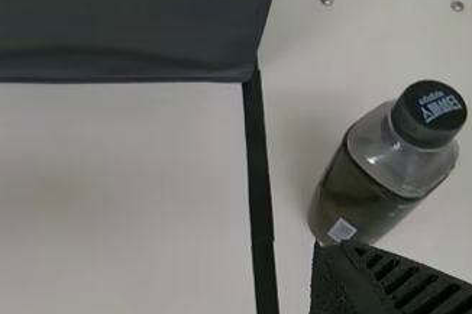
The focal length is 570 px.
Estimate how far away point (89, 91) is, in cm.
52.7
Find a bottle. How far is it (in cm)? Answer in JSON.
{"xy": [397, 154], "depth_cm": 35.0}
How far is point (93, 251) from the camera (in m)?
0.460
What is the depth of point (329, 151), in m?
0.511
